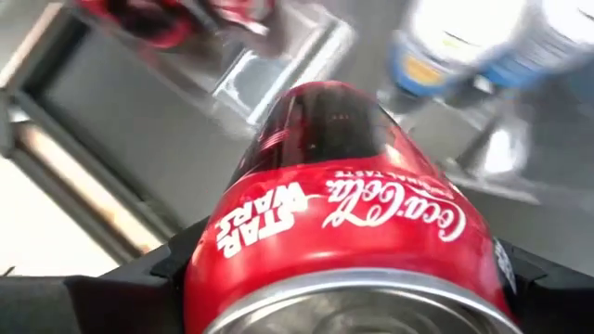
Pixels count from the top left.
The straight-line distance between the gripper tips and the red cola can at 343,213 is 55mm.
